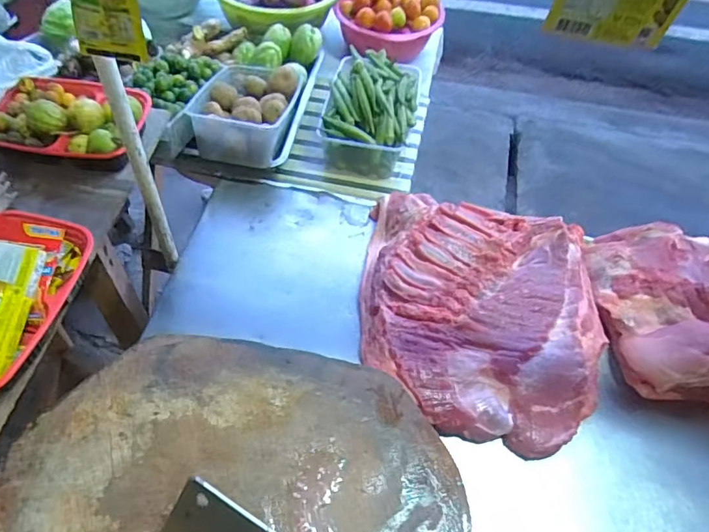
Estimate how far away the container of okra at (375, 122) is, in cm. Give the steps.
Endpoints: (371, 50), (371, 178)
Real size ≈ 23.6 cm
Apparent size = 178 - 50 = 128 px
Focal length ≈ 490 px
Depth = focal length × real size / apparent size = 490 × 23.6 / 128 = 90.3 cm
